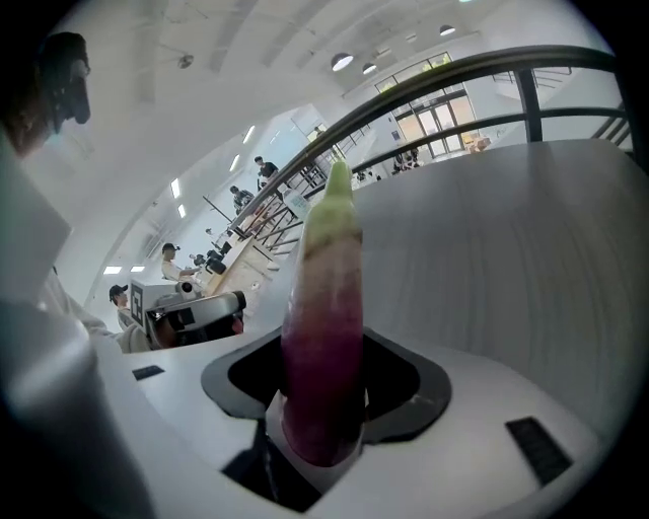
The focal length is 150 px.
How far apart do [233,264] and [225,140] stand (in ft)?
7.82

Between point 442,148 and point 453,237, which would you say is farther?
point 442,148

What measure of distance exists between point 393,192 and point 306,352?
49.7 centimetres

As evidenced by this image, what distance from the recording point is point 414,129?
16.576 feet

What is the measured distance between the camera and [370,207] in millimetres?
467

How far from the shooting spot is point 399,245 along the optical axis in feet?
1.00

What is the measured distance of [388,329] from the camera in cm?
21.3

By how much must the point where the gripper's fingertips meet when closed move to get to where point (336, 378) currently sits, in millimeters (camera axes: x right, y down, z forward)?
(12, 5, -47)

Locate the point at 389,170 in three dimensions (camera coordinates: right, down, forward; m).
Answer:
(3.216, -4.198, 6.886)

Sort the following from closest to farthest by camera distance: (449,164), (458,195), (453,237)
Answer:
(453,237), (458,195), (449,164)

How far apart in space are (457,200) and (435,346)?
0.987ft

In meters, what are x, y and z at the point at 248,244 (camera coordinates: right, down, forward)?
(-0.863, -0.099, 1.602)

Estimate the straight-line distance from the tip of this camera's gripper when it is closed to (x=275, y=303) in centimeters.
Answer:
40.4

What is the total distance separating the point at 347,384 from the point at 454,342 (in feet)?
0.58

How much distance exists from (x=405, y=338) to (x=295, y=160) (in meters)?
0.91

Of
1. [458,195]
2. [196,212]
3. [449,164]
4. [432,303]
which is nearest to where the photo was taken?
[432,303]

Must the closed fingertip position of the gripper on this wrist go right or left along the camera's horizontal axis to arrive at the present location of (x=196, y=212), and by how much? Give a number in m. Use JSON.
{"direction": "left", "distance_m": 5.154}

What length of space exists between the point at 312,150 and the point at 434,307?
0.80m

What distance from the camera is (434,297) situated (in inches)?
7.77

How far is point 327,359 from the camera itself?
6.1 centimetres

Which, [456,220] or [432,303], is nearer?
[432,303]

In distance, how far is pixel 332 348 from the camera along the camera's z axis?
0.06m

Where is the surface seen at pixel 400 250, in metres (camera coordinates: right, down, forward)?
(0.151, -0.006, 0.295)

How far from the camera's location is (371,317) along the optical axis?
0.803ft

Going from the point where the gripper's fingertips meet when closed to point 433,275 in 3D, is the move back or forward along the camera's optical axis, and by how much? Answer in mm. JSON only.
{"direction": "forward", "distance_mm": 113}

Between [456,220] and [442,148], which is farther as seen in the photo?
[442,148]

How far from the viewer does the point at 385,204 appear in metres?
0.42
